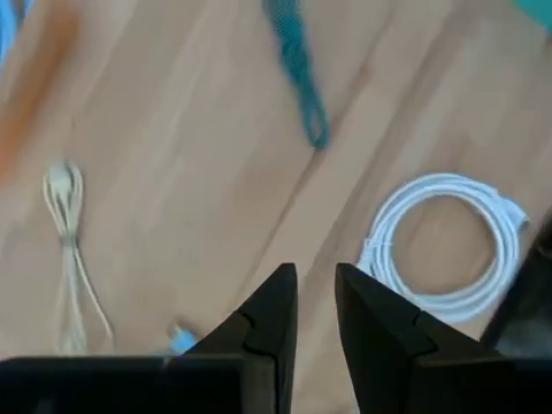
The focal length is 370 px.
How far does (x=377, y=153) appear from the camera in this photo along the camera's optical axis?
333 millimetres

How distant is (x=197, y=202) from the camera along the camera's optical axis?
1.057 ft

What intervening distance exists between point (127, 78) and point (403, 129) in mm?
241

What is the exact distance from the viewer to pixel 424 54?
328 millimetres

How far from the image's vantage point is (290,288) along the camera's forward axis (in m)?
0.088

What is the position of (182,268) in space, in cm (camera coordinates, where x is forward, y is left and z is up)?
(32.6, 8.2, -5.4)

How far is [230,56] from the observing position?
0.314m

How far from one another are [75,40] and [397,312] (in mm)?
333

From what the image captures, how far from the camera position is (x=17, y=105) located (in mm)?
301

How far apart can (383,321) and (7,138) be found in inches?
13.50

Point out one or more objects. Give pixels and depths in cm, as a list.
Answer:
- white coil (444,248): 34.5 cm

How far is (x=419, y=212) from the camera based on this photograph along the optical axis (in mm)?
339

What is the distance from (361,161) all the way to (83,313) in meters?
0.277

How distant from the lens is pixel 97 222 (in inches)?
12.43

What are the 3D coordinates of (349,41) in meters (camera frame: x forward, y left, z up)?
(0.321, -0.063, 0.143)
